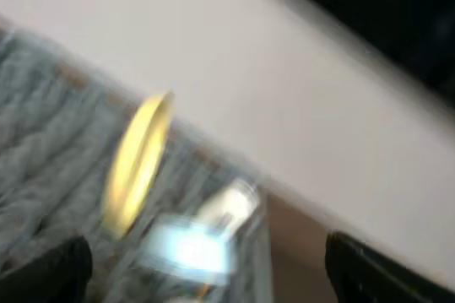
Q: Would you need to slide right to line up with the yellow plate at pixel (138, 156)? Return a boolean.
A: False
Q: Would the yellow plate remain out ahead of the end effector after it moves 7.7 centimetres forward? Return a boolean.
A: True
